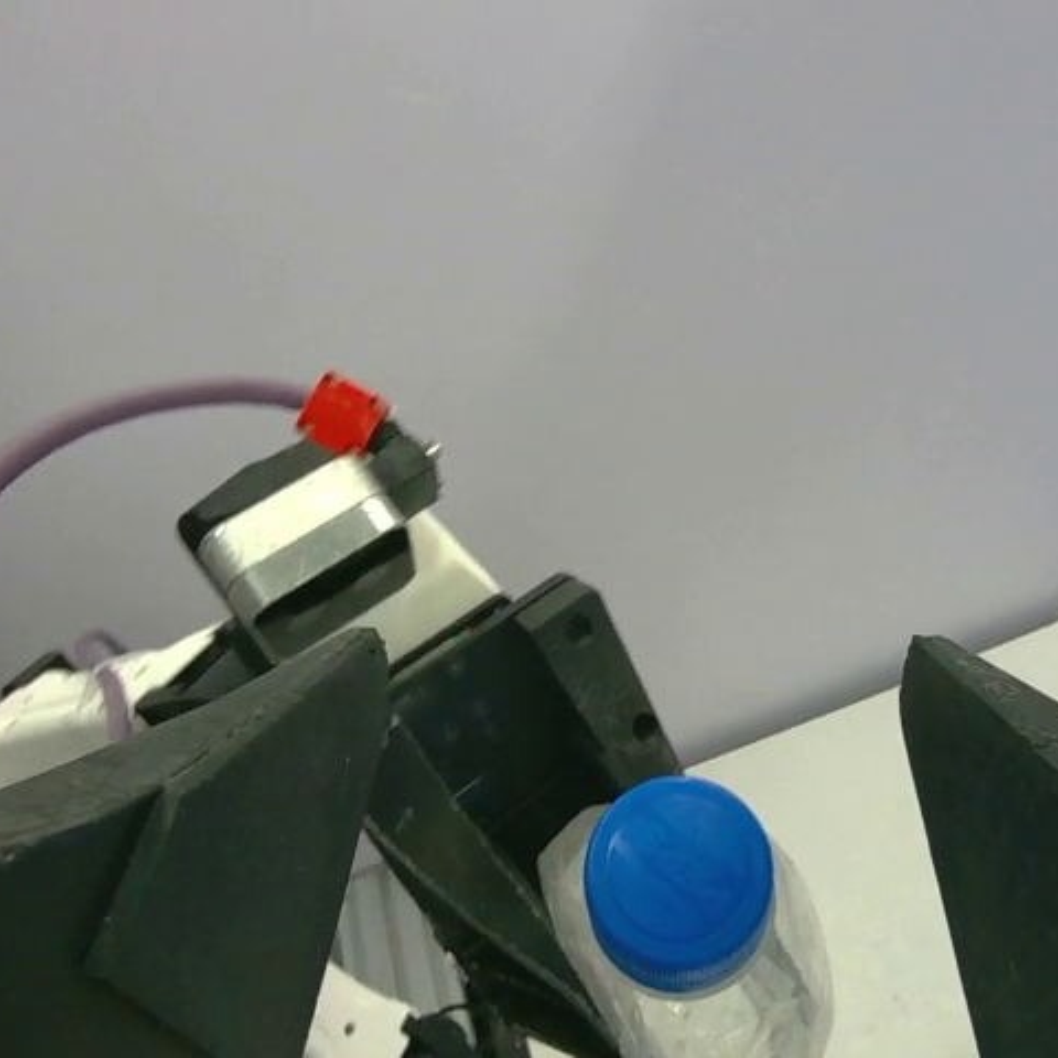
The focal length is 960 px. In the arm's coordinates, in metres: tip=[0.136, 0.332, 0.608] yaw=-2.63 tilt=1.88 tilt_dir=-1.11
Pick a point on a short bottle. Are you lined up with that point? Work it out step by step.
Short bottle: at (684, 915)
Spot straight below the gripper: (708, 1012)
Error right in the picture ≈ 0.001 m
Error up in the picture ≈ -0.026 m, after correcting for the viewing angle (in raw pixels, the point is above the landing spot)
Picture right, in the arm's axes = (cos(yaw), sin(yaw)) = (cos(-2.63), sin(-2.63)) = (-0.872, -0.490)
Picture up, in the arm's axes = (-sin(yaw), cos(yaw)) = (0.490, -0.872)
Move = error right × picture right + error up × picture up = 0.001 × (-0.872, -0.490) + (-0.026) × (0.490, -0.872) = (-0.014, 0.022) m
New position = tip + move = (0.136, 0.332) + (-0.014, 0.022) = (0.122, 0.354) m
Length of the move = √((-0.014)² + 0.022²) = 0.026 m
Lined up (within 0.02 m)? 0.026 ≥ 0.02, so no
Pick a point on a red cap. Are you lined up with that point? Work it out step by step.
Red cap: at (340, 417)
Spot straight below the gripper: (708, 1012)
Error right in the picture ≈ -0.077 m
Error up in the picture ≈ 0.102 m
Picture right, in the arm's axes = (cos(yaw), sin(yaw)) = (cos(-2.63), sin(-2.63)) = (-0.872, -0.490)
Picture up, in the arm's axes = (-sin(yaw), cos(yaw)) = (0.490, -0.872)
Move = error right × picture right + error up × picture up = -0.077 × (-0.872, -0.490) + 0.102 × (0.490, -0.872) = (0.117, -0.051) m
New position = tip + move = (0.136, 0.332) + (0.117, -0.051) = (0.253, 0.281) m
Length of the move = √(0.117² + (-0.051)²) = 0.128 m
Lined up (within 0.02 m)? 0.128 ≥ 0.02, so no
